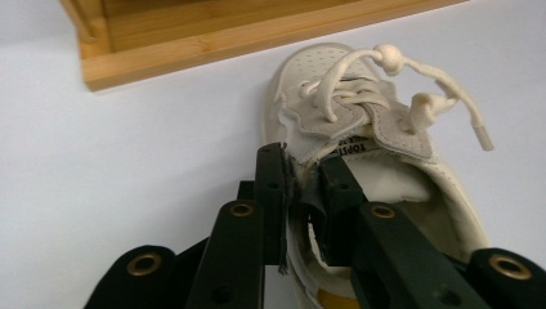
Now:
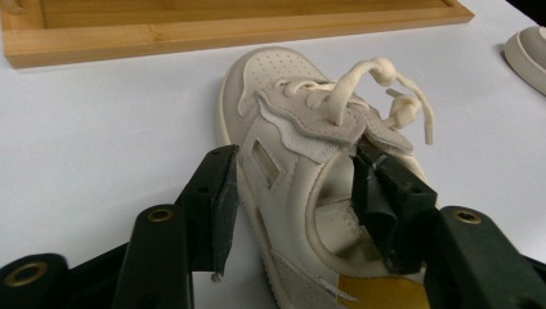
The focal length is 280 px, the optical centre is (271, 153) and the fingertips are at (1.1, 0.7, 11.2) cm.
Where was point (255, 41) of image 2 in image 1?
[300, 38]
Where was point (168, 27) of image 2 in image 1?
[215, 36]
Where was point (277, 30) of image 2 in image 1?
[322, 23]
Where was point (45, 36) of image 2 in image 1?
[113, 60]
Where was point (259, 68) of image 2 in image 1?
[296, 69]
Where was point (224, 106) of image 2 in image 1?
[265, 110]
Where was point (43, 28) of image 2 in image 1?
[110, 53]
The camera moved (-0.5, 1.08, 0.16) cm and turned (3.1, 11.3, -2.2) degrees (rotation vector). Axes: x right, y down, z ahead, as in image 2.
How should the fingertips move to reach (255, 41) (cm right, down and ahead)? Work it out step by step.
In image 1: (300, 38)
Lens distortion: small
Without the rotation = (300, 38) rotated by (-3.1, -11.3, 2.2) degrees = (249, 56)
Disparity in y = 56 - 41 = 15 px
Pixels from centre = 56 - 153 = -97 px
Depth = (focal length × move down - pixels from centre × move ahead) / disparity = (280 × 1.08 - (-97) × 0.16) / 15 = (302.4 - (-15.52)) / 15 = 317.92 / 15 = 21.2 cm
Right of the camera = (x - centre x) × depth / focal length = (255 - 271) × 21.2 / 280 = -1.2 cm
Down from the camera = (y - centre y) × depth / focal length = (41 - 153) × 21.2 / 280 = -8.5 cm
Offset = (right, down, depth) - fingertips = (-1.2, -8.5, 21.2) - (1.1, 0.7, 11.2) = (-2.3, -9.2, 10.0) cm
Would the fingertips close on that exact spot? no
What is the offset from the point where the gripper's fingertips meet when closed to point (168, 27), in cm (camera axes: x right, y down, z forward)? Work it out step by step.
In image 1: (215, 36)
Lens distortion: small
Without the rotation = (215, 36) rotated by (-3.1, -11.3, 2.2) degrees = (161, 44)
Disparity in y = 44 - 27 = 17 px
Pixels from centre = 44 - 153 = -109 px
Depth = (focal length × move down - pixels from centre × move ahead) / disparity = (280 × 1.08 - (-109) × 0.16) / 17 = (302.4 - (-17.44)) / 17 = 319.84 / 17 = 18.8 cm
Right of the camera ≈ -7.0 cm
Down from the camera ≈ -8.6 cm
Offset = (right, down, depth) - fingertips = (-7.0, -8.6, 18.8) - (1.1, 0.7, 11.2) = (-8.1, -9.3, 7.6) cm
Would the fingertips close on that exact spot? no
